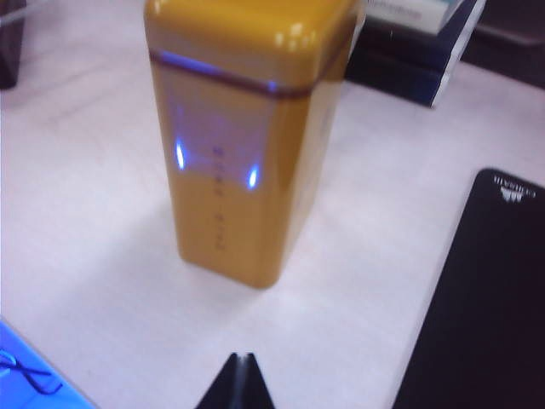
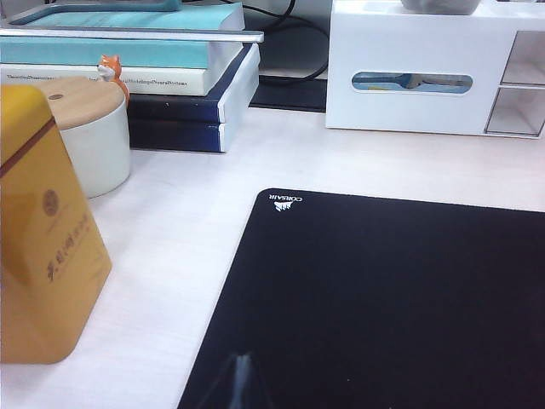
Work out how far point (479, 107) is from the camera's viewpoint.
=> About 41.9 cm.
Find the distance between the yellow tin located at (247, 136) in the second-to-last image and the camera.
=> About 13.4 cm.
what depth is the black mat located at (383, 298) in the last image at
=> About 25.1 cm.
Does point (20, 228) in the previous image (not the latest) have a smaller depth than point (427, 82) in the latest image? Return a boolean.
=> True
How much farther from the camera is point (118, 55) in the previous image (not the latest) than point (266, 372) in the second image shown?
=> 13.8 cm.
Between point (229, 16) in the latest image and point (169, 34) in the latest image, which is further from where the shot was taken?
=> Point (229, 16) in the latest image.
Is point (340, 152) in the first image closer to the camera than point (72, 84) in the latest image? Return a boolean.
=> True
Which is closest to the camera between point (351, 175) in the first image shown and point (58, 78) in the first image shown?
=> Point (351, 175) in the first image shown.
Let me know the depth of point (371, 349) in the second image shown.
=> About 22.2 cm.
